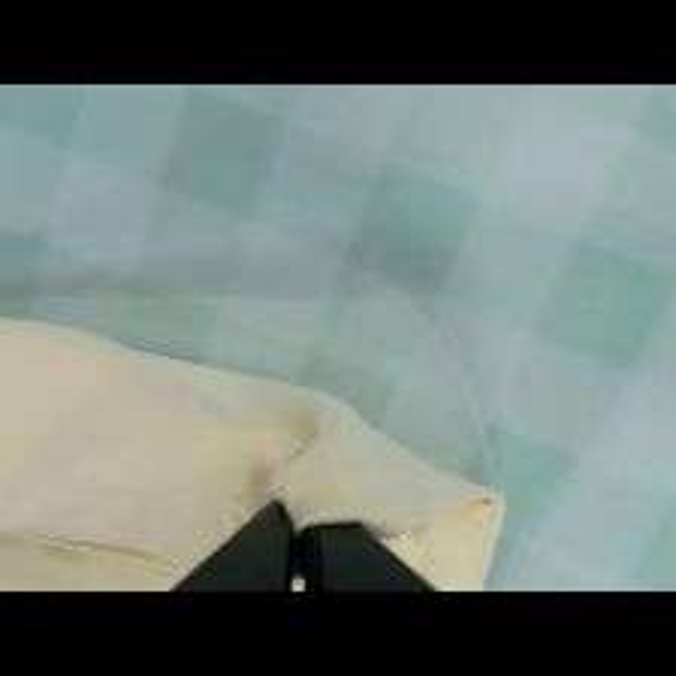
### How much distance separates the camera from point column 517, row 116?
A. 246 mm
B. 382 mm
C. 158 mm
A

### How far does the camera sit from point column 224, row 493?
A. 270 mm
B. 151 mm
A

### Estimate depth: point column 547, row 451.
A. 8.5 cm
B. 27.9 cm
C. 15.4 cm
B

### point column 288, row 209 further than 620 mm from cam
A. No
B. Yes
A

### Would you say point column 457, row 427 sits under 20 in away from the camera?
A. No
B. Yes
B

